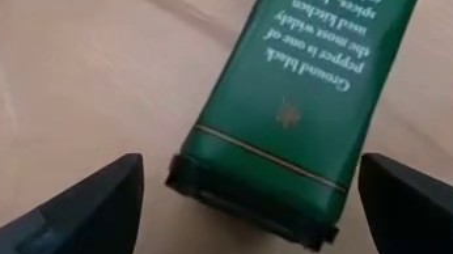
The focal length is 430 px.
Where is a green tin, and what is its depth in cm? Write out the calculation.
Position in the image: (265, 163)
Edges: (254, 6), (394, 59)
Apparent span = √((394 − 254)² + (59 − 6)²) = 150 px
Actual span ≈ 2.6 cm
Distance from the camera = focal length × actual span ÷ apparent span = 430 × 2.6 ÷ 150 = 7.5 cm
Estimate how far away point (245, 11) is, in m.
0.138
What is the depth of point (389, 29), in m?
0.075
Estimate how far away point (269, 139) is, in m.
0.071
